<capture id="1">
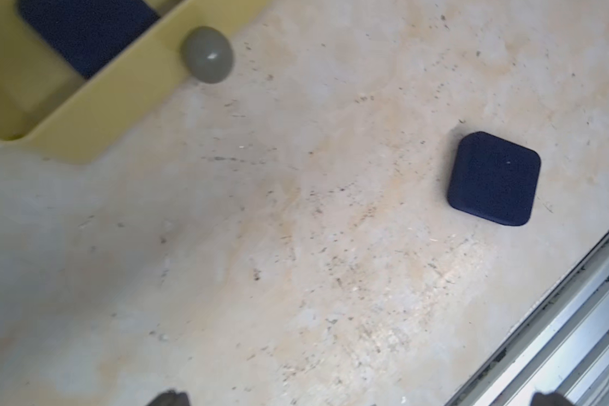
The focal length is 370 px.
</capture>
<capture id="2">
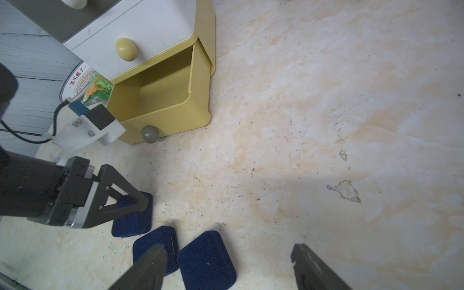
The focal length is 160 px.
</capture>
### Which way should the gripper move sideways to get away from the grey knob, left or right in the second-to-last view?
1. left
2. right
2. right

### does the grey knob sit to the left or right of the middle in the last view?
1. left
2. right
1. left

